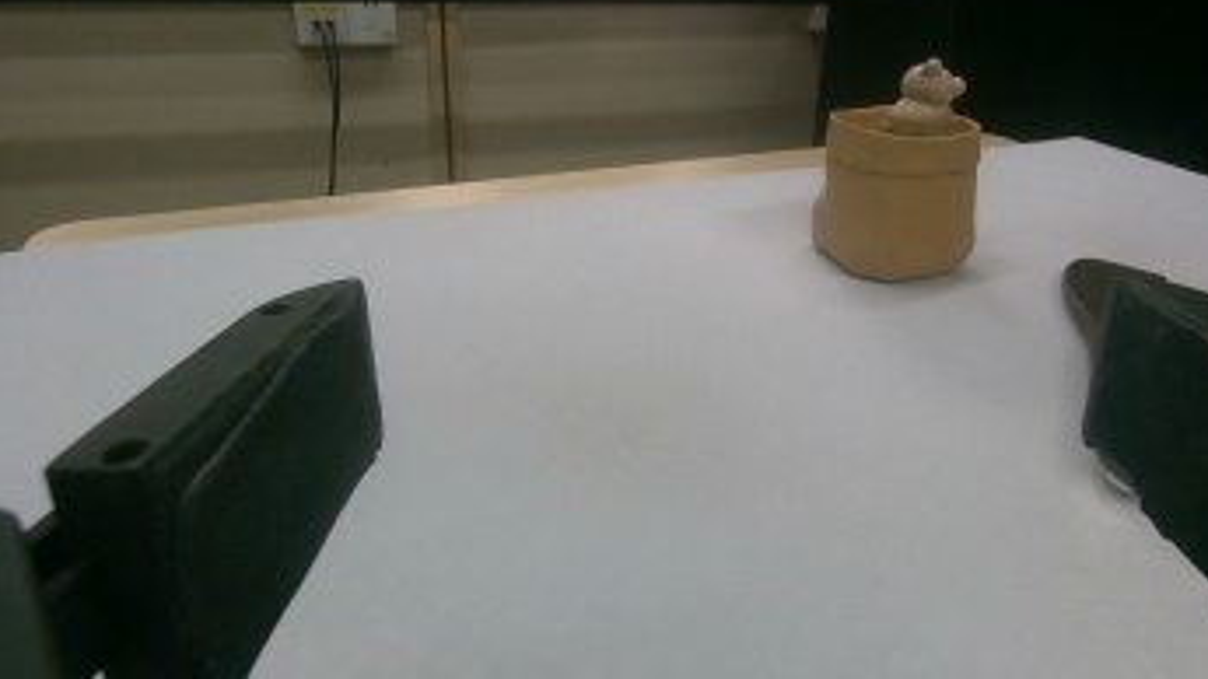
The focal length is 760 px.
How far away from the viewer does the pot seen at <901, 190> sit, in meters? The pot seen at <901, 190> lies at roughly 0.367 meters from the camera.
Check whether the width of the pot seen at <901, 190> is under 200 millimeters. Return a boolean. True
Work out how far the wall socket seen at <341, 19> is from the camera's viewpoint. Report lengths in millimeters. From the lens, the wall socket seen at <341, 19> is about 1332 millimeters away.
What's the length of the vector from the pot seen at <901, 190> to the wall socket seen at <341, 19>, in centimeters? In the real scene, the pot seen at <901, 190> and the wall socket seen at <341, 19> are separated by 123.9 centimeters, point to point.
